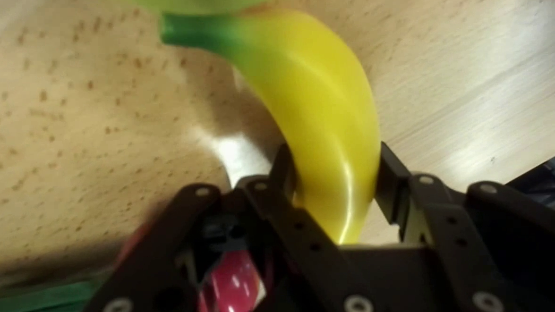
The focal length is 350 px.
[request] What depth does the camera see the surface at (357, 42) at, in m? Format: JSON
[reply] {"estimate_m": 0.131}
[request] Find which of the surface at (378, 21) and the surface at (132, 230) lies farther from the camera. Format: JSON
[reply] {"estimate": "surface at (132, 230)"}
[request] Is the surface at (163, 248) in excess of 0.05 m from the lens? Format: JSON
[reply] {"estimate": true}
[request] Can you tell how far the surface at (398, 253) is from the camera, in m? Format: JSON
[reply] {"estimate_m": 0.091}
[request] How far off is the surface at (53, 138) from whoever took this picture, in m? Format: JSON
[reply] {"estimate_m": 0.120}
[request] Give the depth of the surface at (85, 198) relative to the camera. Report lengths in m. Format: JSON
[reply] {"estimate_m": 0.138}
